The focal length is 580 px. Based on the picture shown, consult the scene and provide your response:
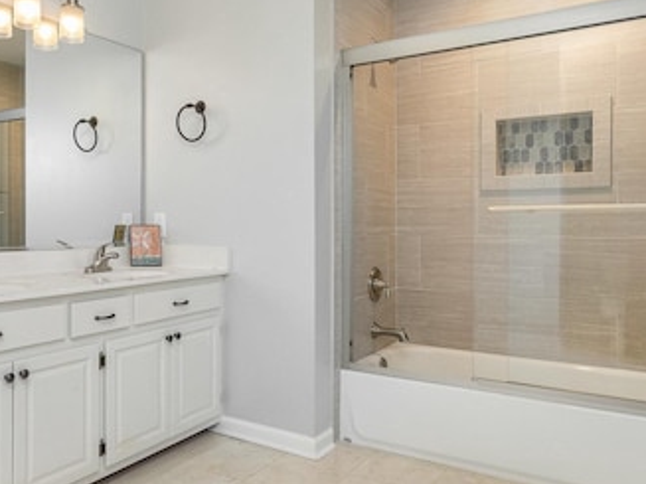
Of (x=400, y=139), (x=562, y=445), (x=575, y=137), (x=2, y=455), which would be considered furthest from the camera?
(x=400, y=139)

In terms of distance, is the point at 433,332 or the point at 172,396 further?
the point at 433,332

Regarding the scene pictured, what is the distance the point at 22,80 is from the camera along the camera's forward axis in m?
2.41

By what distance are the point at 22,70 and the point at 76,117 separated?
347mm

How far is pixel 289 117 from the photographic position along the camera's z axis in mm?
2684

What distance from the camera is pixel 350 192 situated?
2.91m

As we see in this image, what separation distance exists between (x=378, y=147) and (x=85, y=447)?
6.93 ft

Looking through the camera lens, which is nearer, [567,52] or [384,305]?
[567,52]

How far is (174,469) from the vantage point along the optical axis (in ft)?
7.96

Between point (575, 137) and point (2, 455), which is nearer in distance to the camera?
point (2, 455)

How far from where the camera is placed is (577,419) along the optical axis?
2408 mm

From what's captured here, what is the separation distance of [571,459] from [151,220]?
7.30 feet

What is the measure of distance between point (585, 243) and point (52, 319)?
234cm

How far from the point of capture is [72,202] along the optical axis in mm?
2678

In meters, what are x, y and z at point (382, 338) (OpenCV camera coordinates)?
(0.29, 0.51, 3.13)

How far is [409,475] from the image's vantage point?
2.50 m

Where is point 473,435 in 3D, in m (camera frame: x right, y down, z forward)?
(0.62, 0.83, 2.57)

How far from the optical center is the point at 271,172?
2731 millimetres

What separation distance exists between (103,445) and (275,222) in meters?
1.23

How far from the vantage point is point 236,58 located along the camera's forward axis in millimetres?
2809

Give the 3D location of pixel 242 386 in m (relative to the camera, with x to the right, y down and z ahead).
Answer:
(-0.41, 0.71, 2.82)

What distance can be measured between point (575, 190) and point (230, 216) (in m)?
1.62

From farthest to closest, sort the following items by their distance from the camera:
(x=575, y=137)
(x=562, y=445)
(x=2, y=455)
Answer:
(x=575, y=137), (x=562, y=445), (x=2, y=455)
